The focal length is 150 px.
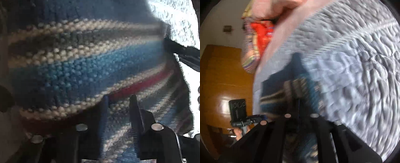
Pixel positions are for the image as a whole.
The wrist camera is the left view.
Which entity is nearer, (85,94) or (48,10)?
(48,10)

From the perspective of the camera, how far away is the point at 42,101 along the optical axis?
101 millimetres

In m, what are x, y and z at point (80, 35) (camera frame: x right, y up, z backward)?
(-0.016, 0.035, -0.110)

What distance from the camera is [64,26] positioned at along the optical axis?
0.100 meters

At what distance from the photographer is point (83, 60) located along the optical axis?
0.113 m

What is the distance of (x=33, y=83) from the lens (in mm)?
97

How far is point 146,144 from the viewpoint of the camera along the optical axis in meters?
0.076

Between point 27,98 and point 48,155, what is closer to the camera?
point 48,155

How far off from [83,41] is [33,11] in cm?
4.6

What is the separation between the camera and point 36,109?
0.101 m

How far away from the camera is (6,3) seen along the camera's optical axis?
0.343 feet

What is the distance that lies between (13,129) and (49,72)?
7.7 centimetres

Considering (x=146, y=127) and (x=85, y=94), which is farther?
(x=85, y=94)

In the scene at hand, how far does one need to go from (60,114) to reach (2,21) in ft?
0.323

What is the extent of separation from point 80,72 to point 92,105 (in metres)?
0.029

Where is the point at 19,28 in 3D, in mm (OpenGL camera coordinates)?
(-59, 35, -90)

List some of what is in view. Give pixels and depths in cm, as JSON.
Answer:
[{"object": "striped knit garment", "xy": [75, 52], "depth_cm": 10.8}]

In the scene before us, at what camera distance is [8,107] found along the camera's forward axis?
0.393ft
